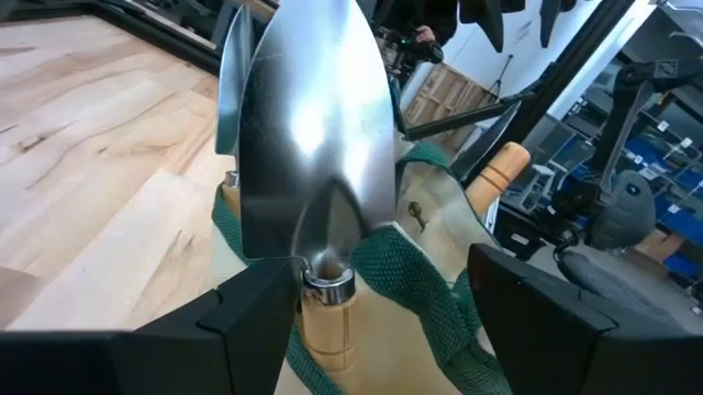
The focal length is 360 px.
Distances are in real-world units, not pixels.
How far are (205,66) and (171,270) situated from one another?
474 mm

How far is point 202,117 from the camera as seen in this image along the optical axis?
472mm

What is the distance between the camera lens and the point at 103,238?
0.25m

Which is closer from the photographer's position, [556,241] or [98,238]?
[98,238]

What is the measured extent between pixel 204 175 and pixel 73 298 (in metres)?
0.19

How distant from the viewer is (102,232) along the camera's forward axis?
25.3 cm

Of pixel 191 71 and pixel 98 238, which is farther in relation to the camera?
pixel 191 71

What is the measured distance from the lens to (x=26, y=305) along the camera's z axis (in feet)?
0.63

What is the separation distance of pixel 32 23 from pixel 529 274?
612 mm

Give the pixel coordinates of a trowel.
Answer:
(313, 143)

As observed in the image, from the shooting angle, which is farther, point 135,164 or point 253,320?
point 135,164

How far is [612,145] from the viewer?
77.4 cm

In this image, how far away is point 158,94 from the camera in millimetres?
459

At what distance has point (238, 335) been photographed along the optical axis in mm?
63

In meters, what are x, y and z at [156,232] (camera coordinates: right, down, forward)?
(-0.155, 0.024, 0.278)

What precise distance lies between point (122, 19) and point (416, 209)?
2.033ft

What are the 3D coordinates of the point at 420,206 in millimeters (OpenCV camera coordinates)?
(41, 3, 219)

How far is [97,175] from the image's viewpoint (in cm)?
29.4

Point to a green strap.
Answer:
(423,291)
